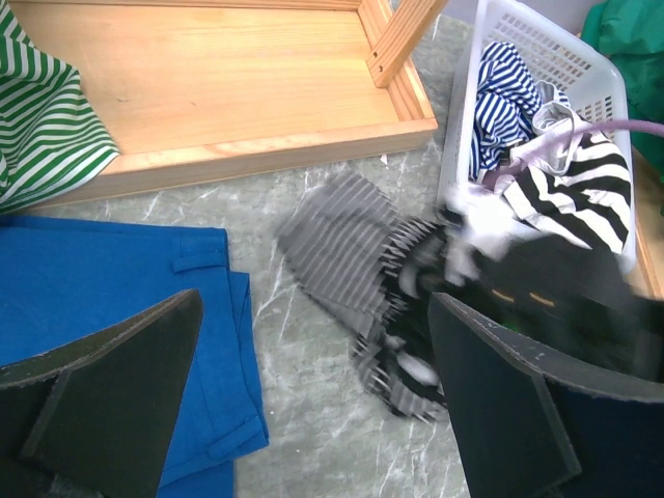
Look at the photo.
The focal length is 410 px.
[request] How far must I translate sideways so my jaws align with the green-and-white striped garment at [56, 145]?
[reply] left 22.7 cm
[request] Say whether the wooden post at [413, 16] is less than 90 cm from the pincer tips. Write 1 for yes and 0 for no.
[reply] 1
[request] distance gripper fingertips→the black-and-white striped garment at [584, 204]?
[reply] 44.2 cm
[request] Relative to the hand, does the blue cloth at [86, 275] fall on the left or right?
[reply] left
[request] How much farther forward along the approach axis is the green-and-white striped garment at [56, 145] than the fingertips?
[reply] 19.9 cm
